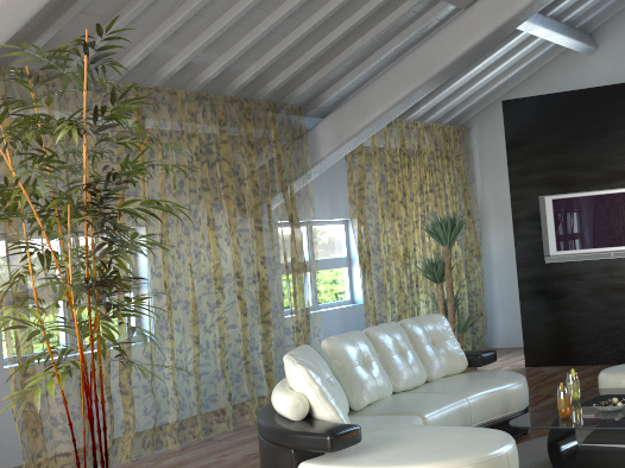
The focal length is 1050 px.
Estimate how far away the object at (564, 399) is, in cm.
553.5
